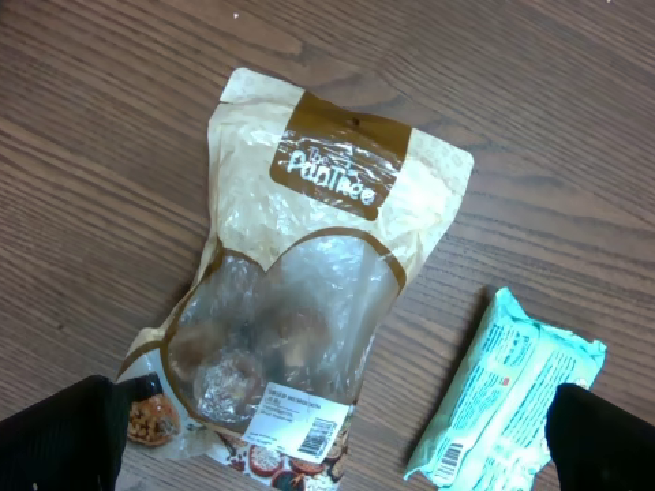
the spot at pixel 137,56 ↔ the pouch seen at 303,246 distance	152 mm
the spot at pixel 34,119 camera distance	261 mm
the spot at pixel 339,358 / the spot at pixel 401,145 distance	128 mm
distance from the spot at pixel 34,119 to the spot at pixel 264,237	156 mm
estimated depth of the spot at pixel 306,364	240 mm
